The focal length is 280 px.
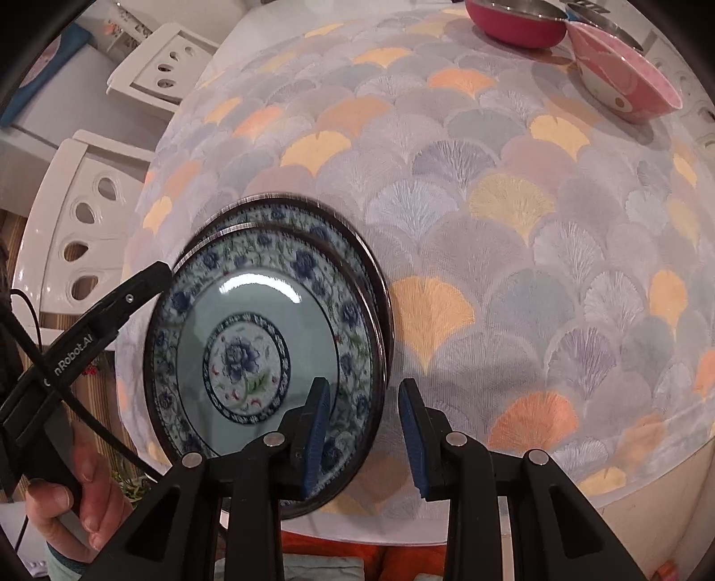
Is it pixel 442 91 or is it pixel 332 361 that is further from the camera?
pixel 442 91

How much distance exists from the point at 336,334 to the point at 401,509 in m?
0.117

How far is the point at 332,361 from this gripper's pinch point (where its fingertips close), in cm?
2.1

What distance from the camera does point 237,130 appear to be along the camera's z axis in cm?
20.9

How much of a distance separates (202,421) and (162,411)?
1.46 inches

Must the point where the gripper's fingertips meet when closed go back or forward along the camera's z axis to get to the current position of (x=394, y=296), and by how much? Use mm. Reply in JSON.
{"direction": "forward", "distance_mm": 21}

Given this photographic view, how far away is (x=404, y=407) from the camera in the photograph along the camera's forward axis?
0.339 feet

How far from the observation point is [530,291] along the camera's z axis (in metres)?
0.130

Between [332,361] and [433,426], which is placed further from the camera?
[332,361]

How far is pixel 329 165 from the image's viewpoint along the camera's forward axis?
0.568 feet

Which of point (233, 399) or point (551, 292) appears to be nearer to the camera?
point (551, 292)

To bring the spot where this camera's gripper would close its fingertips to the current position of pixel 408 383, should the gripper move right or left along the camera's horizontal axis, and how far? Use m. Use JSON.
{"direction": "right", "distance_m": 0.019}

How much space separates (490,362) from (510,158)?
133mm

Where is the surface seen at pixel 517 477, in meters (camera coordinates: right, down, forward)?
(0.048, 0.048, 0.063)

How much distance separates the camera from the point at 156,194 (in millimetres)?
231

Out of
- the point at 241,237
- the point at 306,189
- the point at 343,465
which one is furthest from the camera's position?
the point at 306,189

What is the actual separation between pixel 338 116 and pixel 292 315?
16.5cm

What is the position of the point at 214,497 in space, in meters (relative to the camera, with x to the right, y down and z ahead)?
(-0.043, 0.054, 0.061)

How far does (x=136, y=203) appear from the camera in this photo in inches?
9.49

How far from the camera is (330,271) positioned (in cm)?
13.9

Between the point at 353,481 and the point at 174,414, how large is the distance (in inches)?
5.09

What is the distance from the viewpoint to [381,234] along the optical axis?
0.514 feet

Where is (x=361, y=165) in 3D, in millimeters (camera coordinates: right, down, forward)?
(1, -103, 167)

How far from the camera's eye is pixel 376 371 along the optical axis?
12.2 cm

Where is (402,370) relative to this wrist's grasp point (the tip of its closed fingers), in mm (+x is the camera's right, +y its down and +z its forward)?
(22, -8, 15)

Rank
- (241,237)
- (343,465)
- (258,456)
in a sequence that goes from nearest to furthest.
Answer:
(258,456), (343,465), (241,237)

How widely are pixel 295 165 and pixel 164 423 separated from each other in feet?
0.697
